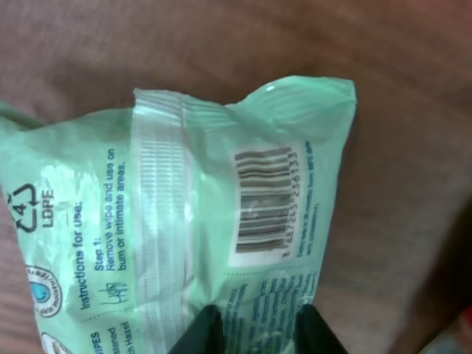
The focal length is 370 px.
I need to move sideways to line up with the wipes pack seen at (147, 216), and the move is 0.9 inches left.
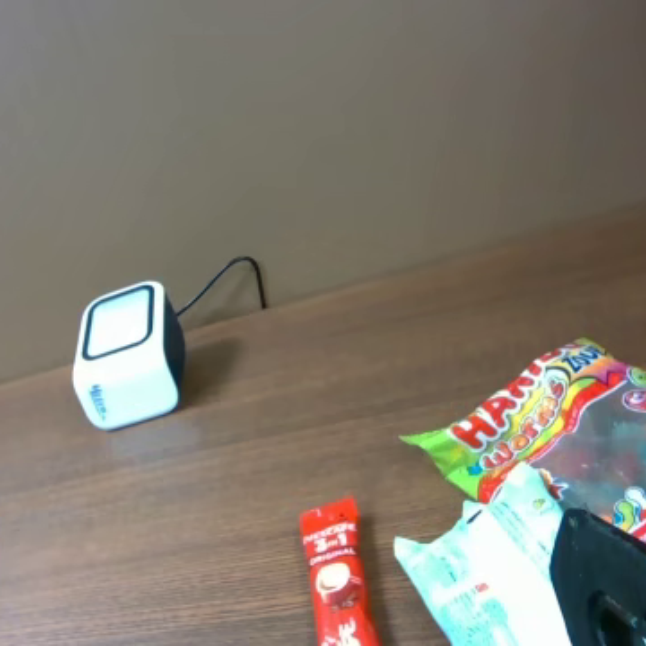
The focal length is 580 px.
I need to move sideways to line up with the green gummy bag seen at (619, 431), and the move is 6.8 inches right.
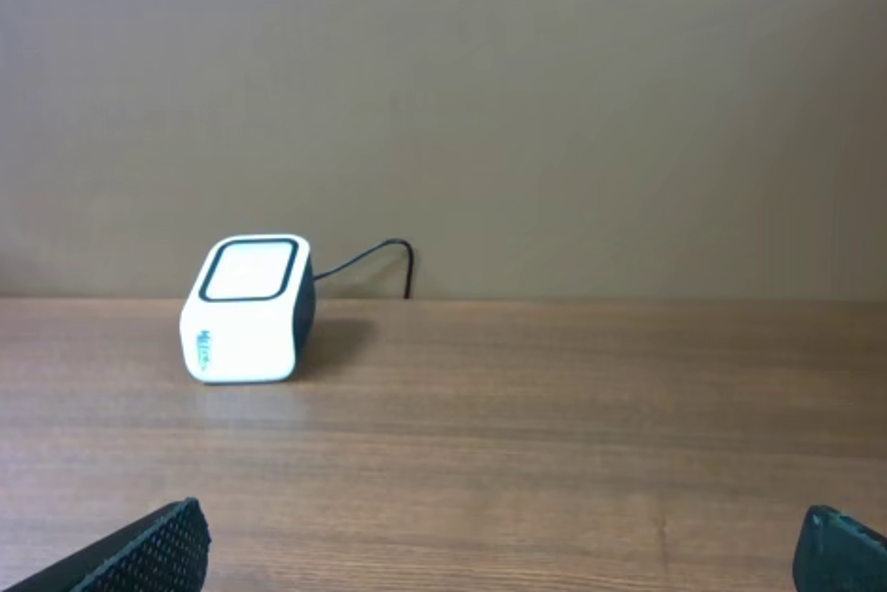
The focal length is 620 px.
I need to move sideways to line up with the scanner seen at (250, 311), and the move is 7.8 inches left.
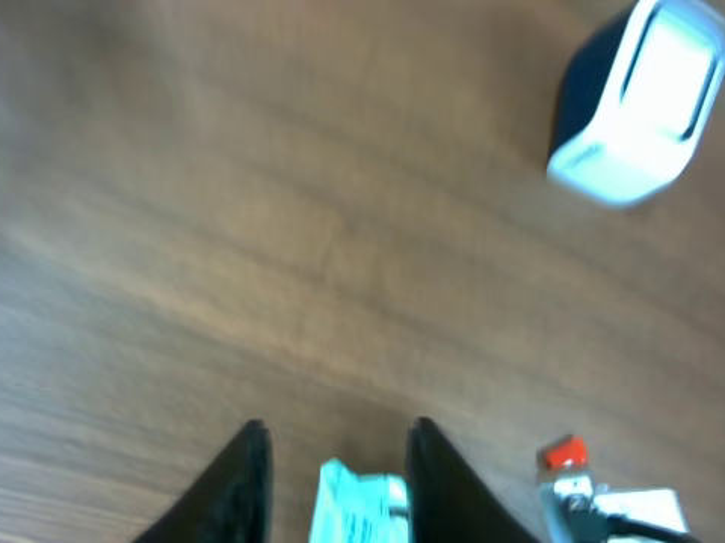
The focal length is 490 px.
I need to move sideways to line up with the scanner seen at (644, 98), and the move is 8.3 inches right.
